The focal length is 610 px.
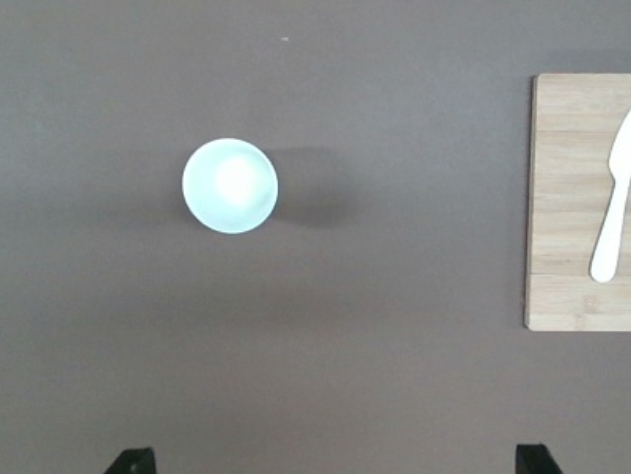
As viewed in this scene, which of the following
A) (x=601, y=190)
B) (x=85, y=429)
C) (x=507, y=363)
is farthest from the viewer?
(x=85, y=429)

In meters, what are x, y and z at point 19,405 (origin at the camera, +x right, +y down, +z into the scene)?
(-0.291, 0.167, 0.629)

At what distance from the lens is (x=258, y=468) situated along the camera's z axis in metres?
0.611

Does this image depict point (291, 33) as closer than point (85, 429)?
Yes

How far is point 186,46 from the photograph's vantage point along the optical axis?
0.567 m

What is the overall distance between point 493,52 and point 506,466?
0.399 metres

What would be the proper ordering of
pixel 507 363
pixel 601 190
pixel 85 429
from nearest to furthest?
pixel 601 190
pixel 507 363
pixel 85 429

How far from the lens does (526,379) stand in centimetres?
57.1

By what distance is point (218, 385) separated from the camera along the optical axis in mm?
604

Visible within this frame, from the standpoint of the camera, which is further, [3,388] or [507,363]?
[3,388]

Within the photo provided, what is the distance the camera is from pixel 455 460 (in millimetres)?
589

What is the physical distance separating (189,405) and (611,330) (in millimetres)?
413

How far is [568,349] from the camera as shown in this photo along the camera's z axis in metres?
0.563

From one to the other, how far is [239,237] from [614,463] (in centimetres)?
42.9

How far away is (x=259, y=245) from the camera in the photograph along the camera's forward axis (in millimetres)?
583

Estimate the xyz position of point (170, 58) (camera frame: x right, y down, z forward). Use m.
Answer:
(-0.132, -0.163, 0.570)

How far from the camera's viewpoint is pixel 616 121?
1.707 feet

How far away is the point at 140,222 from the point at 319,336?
201 millimetres

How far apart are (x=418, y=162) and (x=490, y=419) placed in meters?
0.260

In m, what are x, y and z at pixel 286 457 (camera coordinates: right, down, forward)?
(-0.028, 0.218, 0.607)

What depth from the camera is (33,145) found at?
1.948 ft

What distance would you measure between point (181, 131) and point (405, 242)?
0.233m

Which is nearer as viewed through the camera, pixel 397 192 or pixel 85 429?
pixel 397 192
